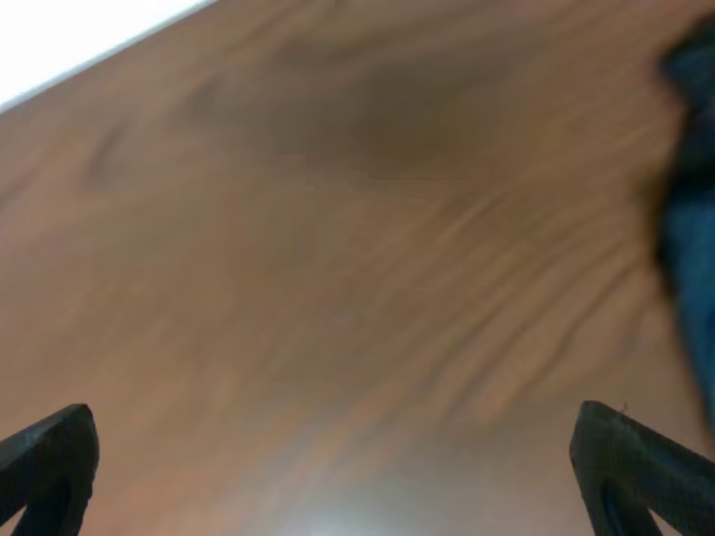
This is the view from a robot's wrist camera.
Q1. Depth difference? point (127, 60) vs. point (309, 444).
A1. 0.060 metres

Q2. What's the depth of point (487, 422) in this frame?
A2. 0.288 metres

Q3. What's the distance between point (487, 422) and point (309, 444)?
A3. 0.107 metres

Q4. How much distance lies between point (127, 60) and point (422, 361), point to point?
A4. 0.307 metres

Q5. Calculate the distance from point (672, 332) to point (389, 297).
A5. 0.164 metres

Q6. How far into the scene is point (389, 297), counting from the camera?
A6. 0.306 metres

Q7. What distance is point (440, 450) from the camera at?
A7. 0.287 metres

